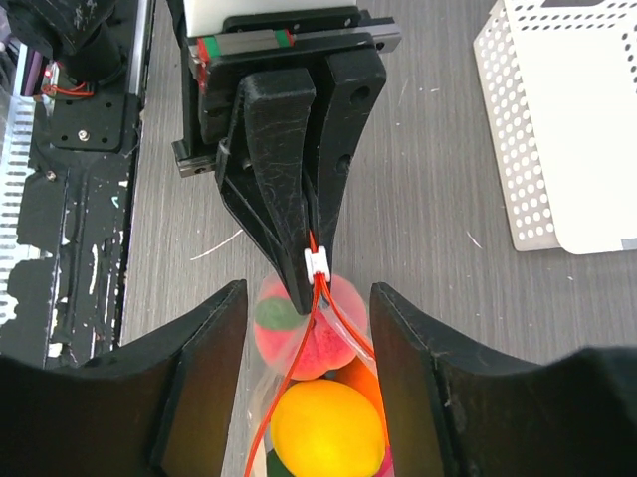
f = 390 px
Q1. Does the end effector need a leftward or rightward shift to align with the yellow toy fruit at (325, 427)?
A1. Right.

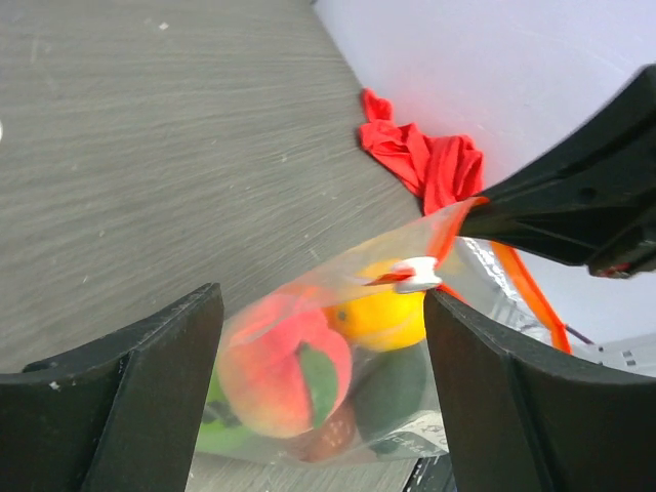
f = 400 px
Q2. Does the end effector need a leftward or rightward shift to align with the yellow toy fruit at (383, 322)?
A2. Right.

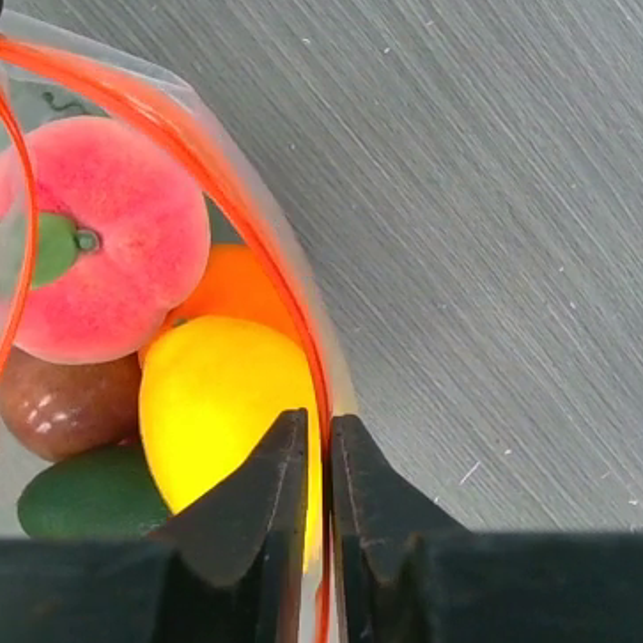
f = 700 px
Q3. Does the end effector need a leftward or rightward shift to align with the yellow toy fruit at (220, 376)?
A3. Left.

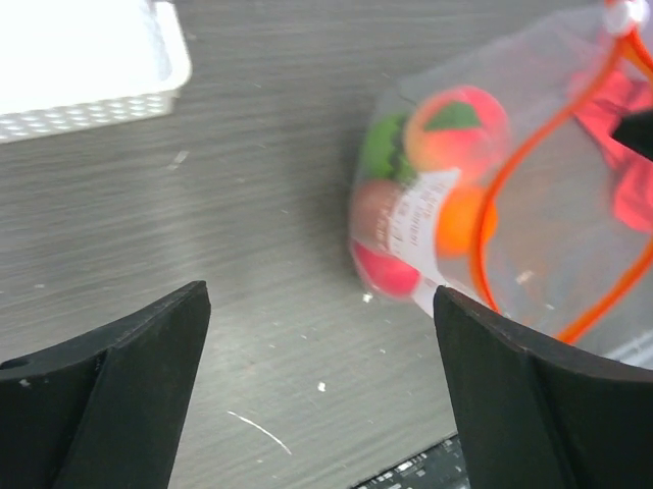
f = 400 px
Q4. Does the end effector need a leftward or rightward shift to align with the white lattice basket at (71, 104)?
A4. Left.

